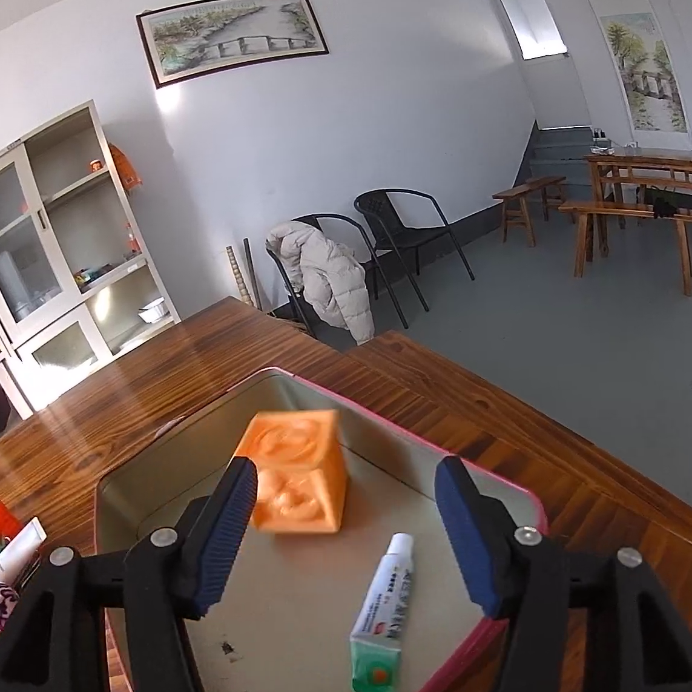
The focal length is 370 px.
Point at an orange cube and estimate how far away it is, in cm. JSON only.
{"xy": [293, 450], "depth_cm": 20.8}
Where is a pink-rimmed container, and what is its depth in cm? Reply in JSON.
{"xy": [273, 646], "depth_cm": 15.1}
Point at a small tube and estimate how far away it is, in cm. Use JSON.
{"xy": [377, 632], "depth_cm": 14.3}
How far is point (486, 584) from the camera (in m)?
0.063
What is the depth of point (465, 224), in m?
2.986
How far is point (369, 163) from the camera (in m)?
2.363
